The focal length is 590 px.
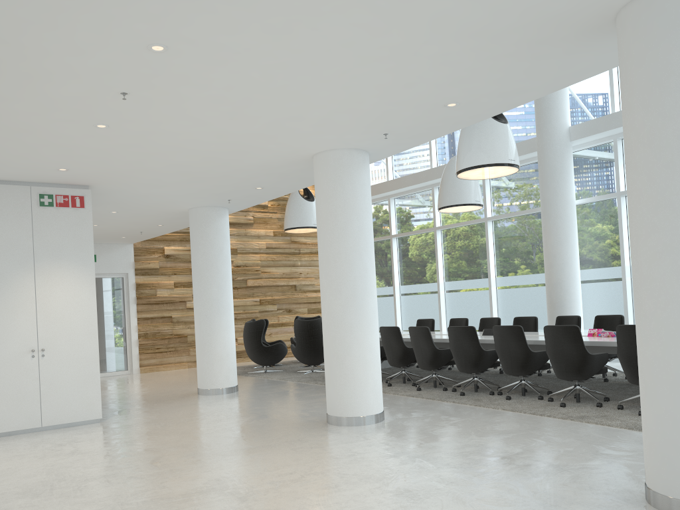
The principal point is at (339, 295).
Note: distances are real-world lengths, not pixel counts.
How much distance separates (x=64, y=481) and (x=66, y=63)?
3.30 metres

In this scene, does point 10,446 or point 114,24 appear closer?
point 114,24

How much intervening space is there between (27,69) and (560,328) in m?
5.85

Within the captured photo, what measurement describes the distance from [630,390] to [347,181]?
4.69 metres

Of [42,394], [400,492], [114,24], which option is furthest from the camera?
[42,394]

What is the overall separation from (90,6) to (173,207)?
645 centimetres

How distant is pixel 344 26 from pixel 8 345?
5.76 m

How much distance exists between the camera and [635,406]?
669cm

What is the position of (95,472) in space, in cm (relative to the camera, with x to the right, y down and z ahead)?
(-215, 155, 518)

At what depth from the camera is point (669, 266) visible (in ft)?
11.3

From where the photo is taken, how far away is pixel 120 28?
3.58m

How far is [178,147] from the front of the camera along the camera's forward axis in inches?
244

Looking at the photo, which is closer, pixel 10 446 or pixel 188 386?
pixel 10 446

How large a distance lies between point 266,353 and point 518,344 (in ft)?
20.1

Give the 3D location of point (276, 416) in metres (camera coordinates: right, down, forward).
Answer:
(-0.80, 1.52, 7.43)

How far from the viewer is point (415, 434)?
19.6ft

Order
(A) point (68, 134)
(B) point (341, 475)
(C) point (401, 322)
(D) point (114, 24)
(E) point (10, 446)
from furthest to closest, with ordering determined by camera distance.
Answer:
(C) point (401, 322) → (E) point (10, 446) → (A) point (68, 134) → (B) point (341, 475) → (D) point (114, 24)

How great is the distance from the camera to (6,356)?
710cm

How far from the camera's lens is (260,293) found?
1586cm

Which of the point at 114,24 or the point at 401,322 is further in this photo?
the point at 401,322

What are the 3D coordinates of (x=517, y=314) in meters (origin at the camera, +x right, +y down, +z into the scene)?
(4.00, 0.42, 13.27)

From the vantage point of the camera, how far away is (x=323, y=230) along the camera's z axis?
6687 mm

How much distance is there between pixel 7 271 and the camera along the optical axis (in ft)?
23.4
